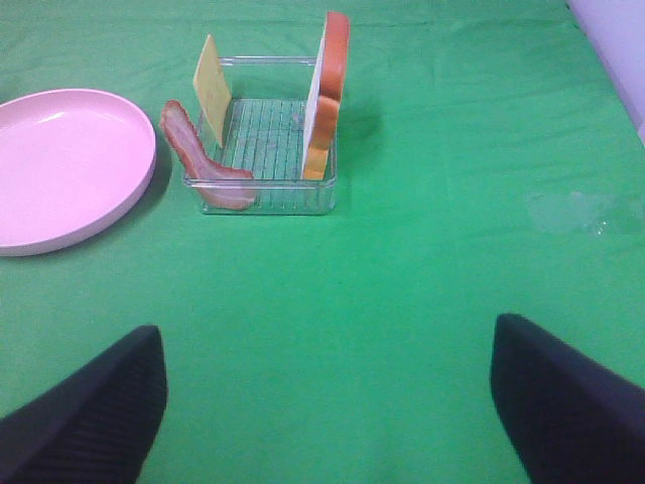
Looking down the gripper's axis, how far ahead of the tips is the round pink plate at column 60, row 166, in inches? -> I'd say 14.8 inches.
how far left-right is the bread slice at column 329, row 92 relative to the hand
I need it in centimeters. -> From here, 1.2 centimeters right.
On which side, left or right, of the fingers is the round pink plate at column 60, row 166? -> My answer: left.
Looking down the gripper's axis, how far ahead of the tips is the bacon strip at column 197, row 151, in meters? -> The bacon strip at column 197, row 151 is 0.341 meters ahead.
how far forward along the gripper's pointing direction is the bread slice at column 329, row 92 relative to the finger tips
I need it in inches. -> Looks like 12.6 inches.
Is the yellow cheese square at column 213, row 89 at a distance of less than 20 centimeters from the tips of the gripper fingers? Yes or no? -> No
